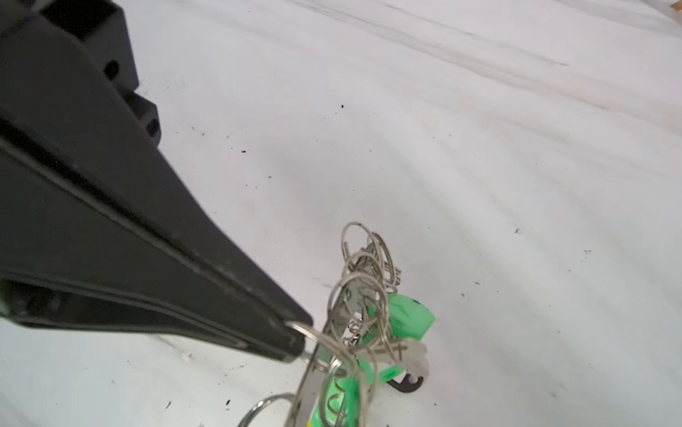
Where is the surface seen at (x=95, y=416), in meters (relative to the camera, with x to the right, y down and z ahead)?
(-0.163, 0.126, 0.255)

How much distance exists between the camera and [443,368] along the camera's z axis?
0.249m

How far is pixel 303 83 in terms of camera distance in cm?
38.9

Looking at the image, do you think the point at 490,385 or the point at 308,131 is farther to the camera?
the point at 308,131

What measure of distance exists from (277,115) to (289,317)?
305mm

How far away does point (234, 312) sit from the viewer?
84mm

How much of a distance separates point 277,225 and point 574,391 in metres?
0.234

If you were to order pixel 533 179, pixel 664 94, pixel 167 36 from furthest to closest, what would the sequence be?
pixel 167 36 > pixel 664 94 > pixel 533 179

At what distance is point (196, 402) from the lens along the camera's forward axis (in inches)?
9.95

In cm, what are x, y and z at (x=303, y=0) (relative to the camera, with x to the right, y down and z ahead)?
(-4.2, -22.3, 45.3)

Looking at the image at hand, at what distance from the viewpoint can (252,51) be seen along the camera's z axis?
41.9 centimetres

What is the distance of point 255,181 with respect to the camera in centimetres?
33.7

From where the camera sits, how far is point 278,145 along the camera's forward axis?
1.162 feet

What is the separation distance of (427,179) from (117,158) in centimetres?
27.0

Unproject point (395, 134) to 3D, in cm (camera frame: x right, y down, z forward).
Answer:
(4.8, -6.5, 34.8)

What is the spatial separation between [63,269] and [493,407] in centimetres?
24.3

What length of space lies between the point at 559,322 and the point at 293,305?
23.3cm

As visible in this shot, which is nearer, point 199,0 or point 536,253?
point 536,253

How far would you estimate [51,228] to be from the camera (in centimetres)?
7.0

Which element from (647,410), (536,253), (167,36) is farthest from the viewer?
(167,36)

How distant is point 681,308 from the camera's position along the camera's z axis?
0.252 m

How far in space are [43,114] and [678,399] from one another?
1.075 feet

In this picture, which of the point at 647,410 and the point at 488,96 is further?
the point at 488,96
